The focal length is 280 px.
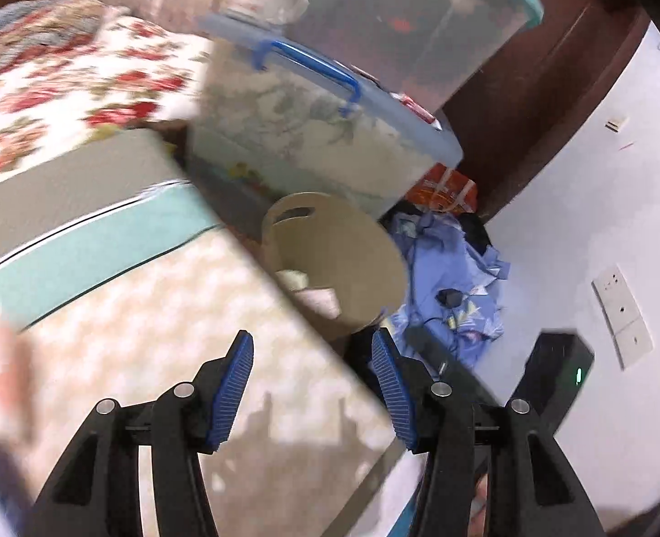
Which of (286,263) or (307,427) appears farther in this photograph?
(286,263)

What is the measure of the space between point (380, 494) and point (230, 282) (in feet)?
0.80

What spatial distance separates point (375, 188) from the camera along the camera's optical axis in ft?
1.40

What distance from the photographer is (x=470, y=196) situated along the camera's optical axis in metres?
1.04

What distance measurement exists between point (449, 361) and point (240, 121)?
1.460ft

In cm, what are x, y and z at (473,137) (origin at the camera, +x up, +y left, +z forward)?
(55.9, -62.2, 99.4)

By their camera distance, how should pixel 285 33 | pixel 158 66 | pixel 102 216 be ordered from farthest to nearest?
pixel 158 66 > pixel 285 33 > pixel 102 216

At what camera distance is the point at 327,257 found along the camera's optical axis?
19.12 inches

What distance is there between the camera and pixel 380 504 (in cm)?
18.1

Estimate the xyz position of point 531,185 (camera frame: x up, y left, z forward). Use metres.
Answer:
(0.339, -0.831, 0.889)

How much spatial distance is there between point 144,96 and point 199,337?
620 mm

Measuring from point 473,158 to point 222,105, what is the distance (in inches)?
41.07

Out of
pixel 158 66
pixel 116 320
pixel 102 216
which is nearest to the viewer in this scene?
pixel 116 320

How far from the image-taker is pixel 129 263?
20.5 cm

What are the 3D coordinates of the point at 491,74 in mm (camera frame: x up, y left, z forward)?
(822, -705, 832)

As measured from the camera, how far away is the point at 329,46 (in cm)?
34.3

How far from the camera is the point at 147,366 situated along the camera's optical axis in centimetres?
16.6

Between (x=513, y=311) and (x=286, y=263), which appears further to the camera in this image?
(x=513, y=311)

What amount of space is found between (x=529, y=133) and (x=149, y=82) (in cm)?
136.1

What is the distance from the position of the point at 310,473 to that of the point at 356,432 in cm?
5.7

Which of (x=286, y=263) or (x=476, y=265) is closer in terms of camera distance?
(x=286, y=263)

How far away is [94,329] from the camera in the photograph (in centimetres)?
15.5

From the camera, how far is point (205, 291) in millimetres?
230
